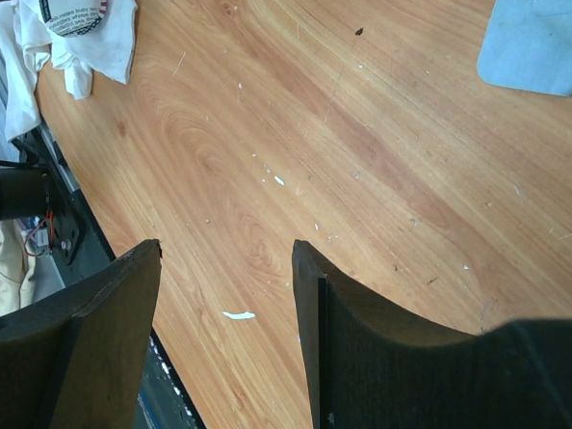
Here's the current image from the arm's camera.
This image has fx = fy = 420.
Must the jaws be moved left so they line up with the light-blue cloth seen at (570, 29)? no
After going 50 cm forward, am I still short of the white cloth seen at (99, 50)? no
Side of the white cloth seen at (99, 50) with respect to the end effector: left or right? left
How far is it, along the gripper's heading, from the fingertips to the light-blue cloth seen at (570, 29) (centimetres)? Digits only. 5.8
